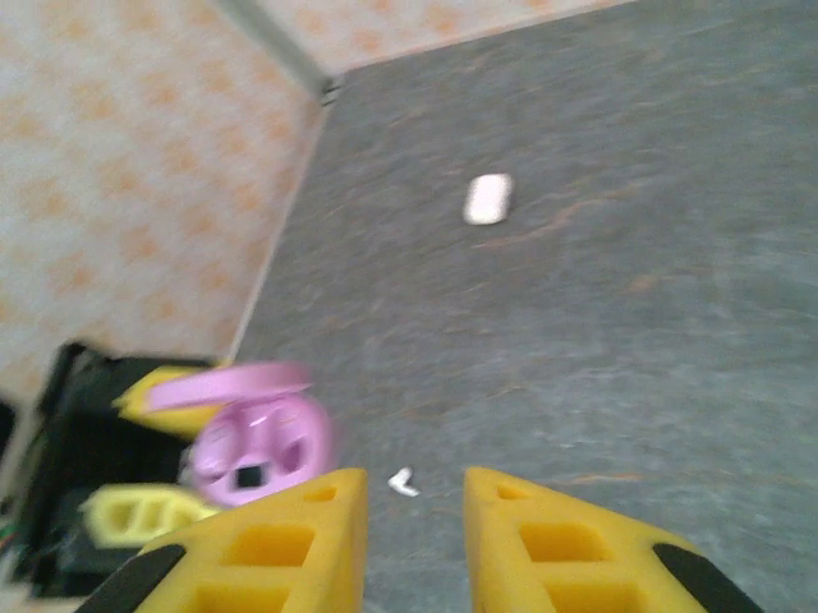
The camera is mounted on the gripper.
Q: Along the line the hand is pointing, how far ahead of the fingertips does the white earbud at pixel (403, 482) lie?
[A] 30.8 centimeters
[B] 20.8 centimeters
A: A
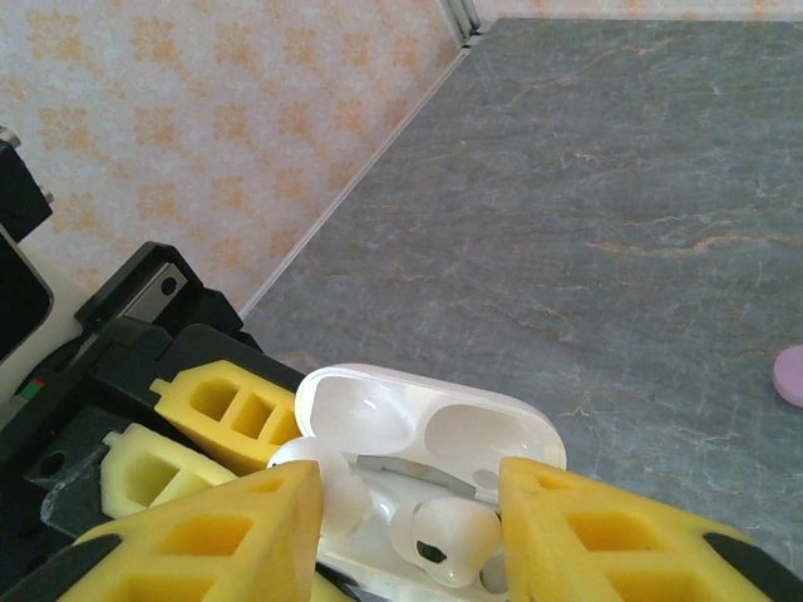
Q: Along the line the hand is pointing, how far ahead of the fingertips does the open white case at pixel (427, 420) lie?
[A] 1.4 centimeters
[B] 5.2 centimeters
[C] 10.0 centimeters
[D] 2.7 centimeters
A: A
